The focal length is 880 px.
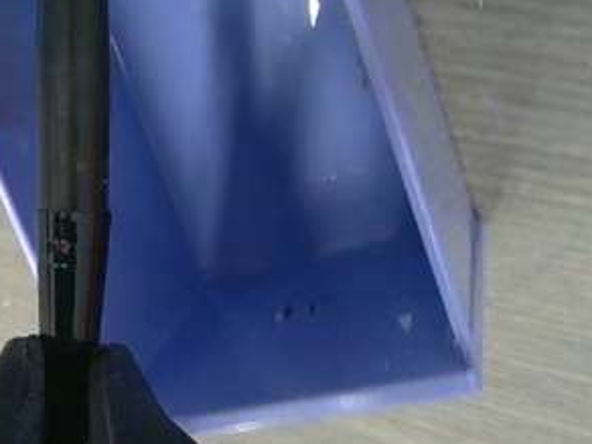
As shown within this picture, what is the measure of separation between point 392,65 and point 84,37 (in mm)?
53

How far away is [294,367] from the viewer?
0.558 feet

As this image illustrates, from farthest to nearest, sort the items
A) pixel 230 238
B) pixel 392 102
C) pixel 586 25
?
pixel 230 238 > pixel 586 25 > pixel 392 102

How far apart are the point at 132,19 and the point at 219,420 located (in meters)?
0.106

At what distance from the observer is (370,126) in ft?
0.708

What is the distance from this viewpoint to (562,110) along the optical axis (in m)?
0.208

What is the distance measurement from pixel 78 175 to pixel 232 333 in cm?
7.4

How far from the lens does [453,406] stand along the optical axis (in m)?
0.236

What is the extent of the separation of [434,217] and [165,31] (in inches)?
3.75

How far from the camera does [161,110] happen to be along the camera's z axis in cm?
22.3

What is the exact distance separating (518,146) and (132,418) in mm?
135

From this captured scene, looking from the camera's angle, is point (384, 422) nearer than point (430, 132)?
No

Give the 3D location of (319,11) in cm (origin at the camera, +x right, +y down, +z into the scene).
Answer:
(0.4, -4.8, 20.9)

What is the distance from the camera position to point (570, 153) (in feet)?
0.693

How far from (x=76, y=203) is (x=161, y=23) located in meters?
0.095

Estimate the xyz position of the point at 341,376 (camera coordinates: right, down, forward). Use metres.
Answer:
(0.007, 0.027, 0.161)

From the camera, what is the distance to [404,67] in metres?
0.166

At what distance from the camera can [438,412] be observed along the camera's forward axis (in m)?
0.237

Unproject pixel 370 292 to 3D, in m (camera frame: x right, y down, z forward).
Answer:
(0.015, 0.015, 0.194)

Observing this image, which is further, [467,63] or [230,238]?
[230,238]

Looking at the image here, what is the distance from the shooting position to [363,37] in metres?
0.141

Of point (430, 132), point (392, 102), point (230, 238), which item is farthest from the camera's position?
point (230, 238)
